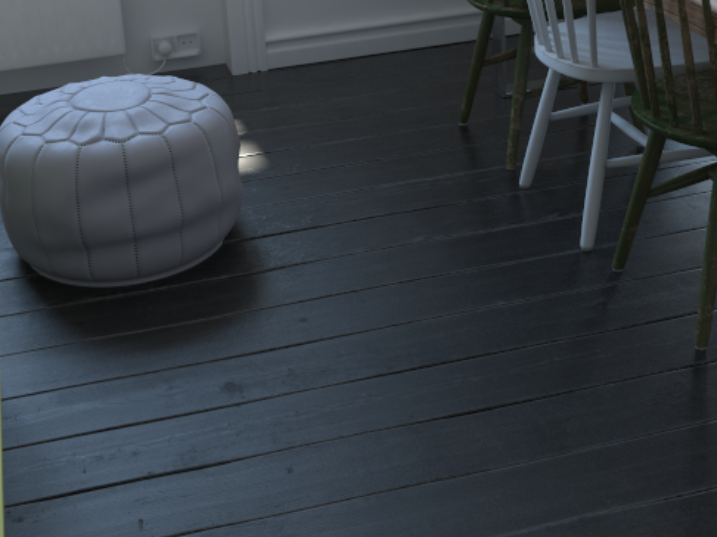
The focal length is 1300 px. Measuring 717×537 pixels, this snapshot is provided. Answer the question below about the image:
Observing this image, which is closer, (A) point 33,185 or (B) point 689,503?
(B) point 689,503

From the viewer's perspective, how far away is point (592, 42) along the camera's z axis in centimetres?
295

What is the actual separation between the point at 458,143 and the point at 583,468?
1.50 m

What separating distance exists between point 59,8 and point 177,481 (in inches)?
86.4

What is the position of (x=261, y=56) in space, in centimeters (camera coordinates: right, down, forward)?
(-33, -71, 438)

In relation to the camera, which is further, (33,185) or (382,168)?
(382,168)

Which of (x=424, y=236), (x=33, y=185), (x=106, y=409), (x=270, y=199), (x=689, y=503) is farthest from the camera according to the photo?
(x=270, y=199)

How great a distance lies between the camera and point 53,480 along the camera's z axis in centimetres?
248

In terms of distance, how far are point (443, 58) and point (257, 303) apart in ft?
5.60

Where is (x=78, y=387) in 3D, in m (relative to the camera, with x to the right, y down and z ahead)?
(-0.57, 0.24, 2.75)

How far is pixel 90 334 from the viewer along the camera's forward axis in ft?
9.62

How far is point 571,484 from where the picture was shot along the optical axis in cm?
241

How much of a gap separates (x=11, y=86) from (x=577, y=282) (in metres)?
2.22

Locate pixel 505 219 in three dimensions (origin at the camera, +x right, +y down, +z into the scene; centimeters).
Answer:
(37, -13, 333)

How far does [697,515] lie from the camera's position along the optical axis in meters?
2.32

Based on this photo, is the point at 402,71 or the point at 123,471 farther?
the point at 402,71

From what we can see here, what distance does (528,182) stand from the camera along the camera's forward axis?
346 cm

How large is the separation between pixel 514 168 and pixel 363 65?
1006 millimetres

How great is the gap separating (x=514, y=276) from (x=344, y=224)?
50cm

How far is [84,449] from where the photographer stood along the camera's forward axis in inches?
101

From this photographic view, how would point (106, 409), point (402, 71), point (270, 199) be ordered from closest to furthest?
point (106, 409)
point (270, 199)
point (402, 71)

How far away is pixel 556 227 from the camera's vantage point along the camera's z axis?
327cm

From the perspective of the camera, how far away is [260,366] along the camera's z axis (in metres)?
2.79
